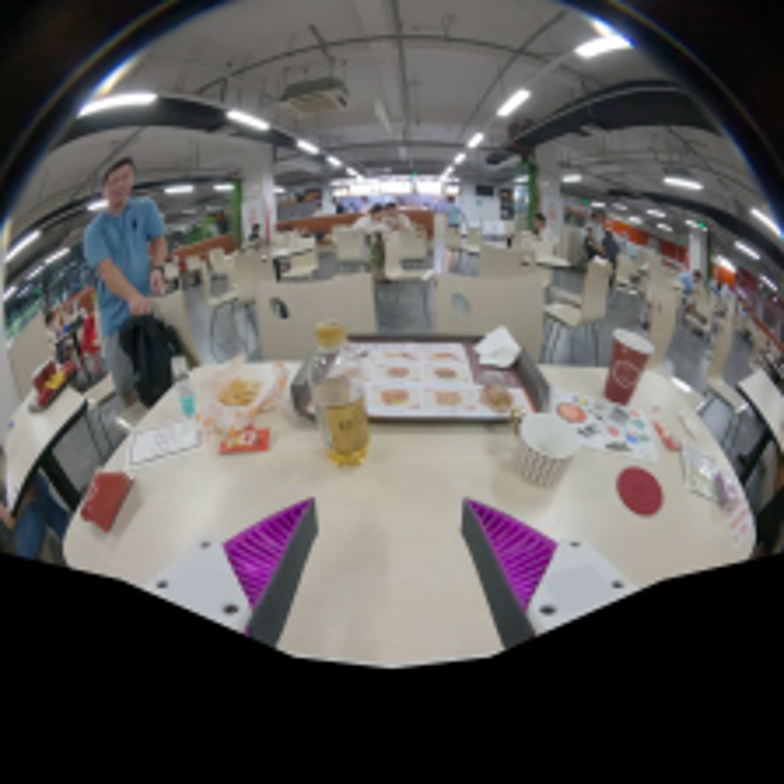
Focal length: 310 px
Someone behind the camera has a finger on the red cup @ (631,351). Should I tell them to slide it right or left to reach the bottle @ (337,383)?
left
Which way should the gripper drift, right or left, to bump into the red disc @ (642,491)?
right
To set a cup at the far left of the pair in the image, next to which object should it go, the bottle @ (337,383) or the red disc?
the bottle
Taking max over x of the image's centre point and the red cup, which would be picked, the object or the centre?
the object
